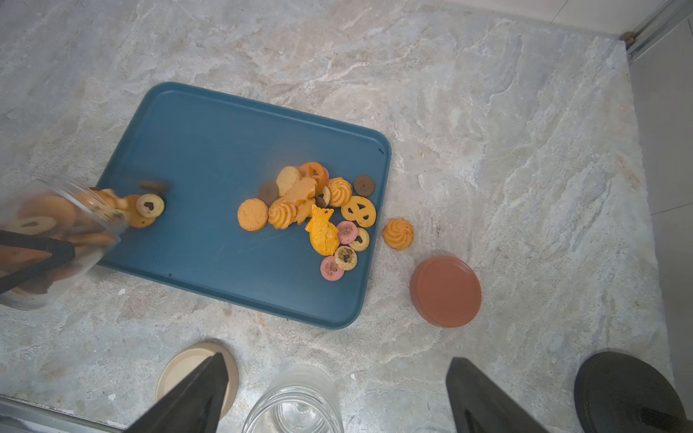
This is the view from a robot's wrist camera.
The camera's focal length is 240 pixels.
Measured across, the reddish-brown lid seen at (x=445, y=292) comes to 3.4 inches.
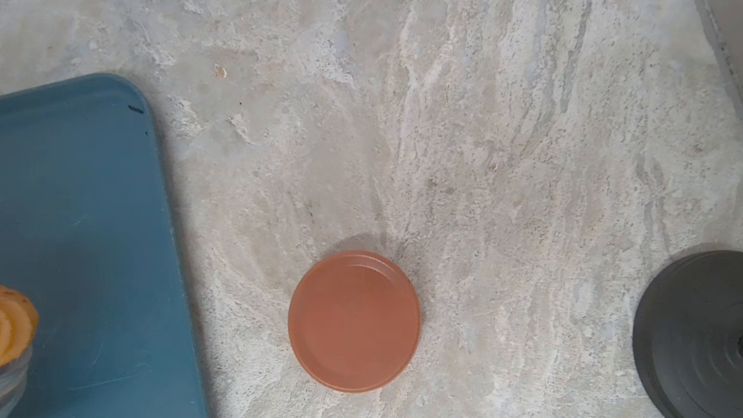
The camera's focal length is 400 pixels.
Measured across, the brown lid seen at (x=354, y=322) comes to 3.2 inches.
